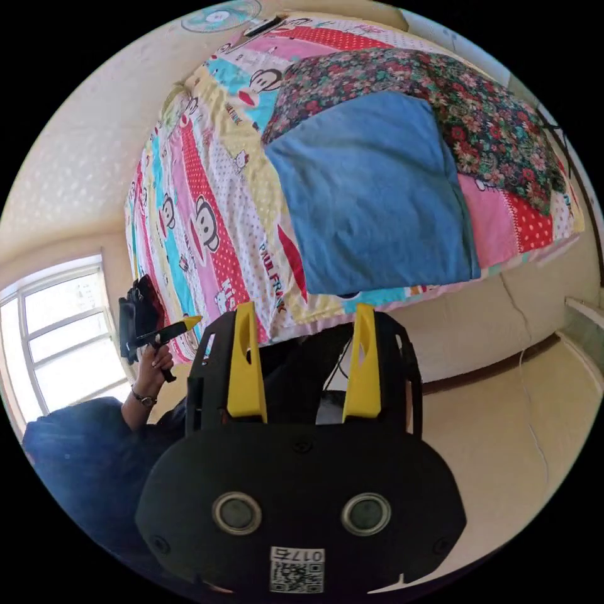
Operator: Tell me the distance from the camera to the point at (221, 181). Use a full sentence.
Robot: Measured from the camera, the point at (221, 181) is 377 millimeters away.
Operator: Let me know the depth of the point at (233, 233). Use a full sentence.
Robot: From the lens, the point at (233, 233) is about 400 millimeters away.
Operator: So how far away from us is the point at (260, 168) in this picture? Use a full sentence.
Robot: The depth of the point at (260, 168) is 316 millimeters.
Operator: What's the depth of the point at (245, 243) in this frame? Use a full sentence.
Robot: The image puts the point at (245, 243) at a depth of 391 millimeters.
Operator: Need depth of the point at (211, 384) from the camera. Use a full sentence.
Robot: The point at (211, 384) lies at roughly 68 millimeters from the camera.
